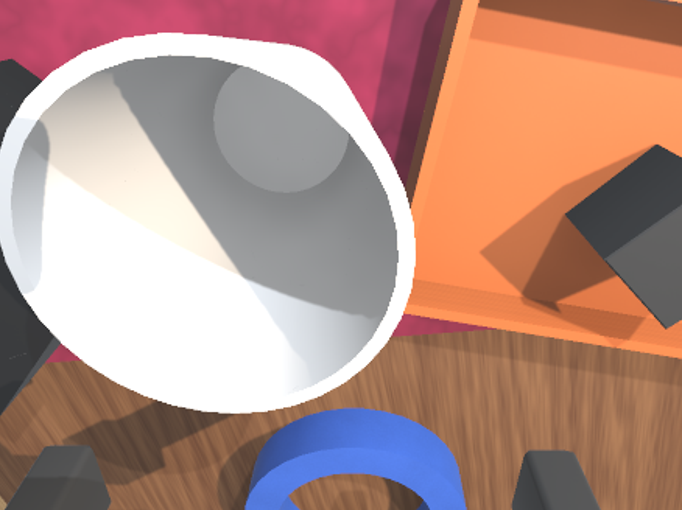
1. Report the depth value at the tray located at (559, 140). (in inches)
around 7.0 in
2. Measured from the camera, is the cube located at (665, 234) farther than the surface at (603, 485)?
no
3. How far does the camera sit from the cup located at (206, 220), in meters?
around 0.159 m
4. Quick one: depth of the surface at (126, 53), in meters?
around 0.078 m
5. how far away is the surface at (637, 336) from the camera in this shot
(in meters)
around 0.196 m
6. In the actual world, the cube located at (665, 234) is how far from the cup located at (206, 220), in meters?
around 0.137 m
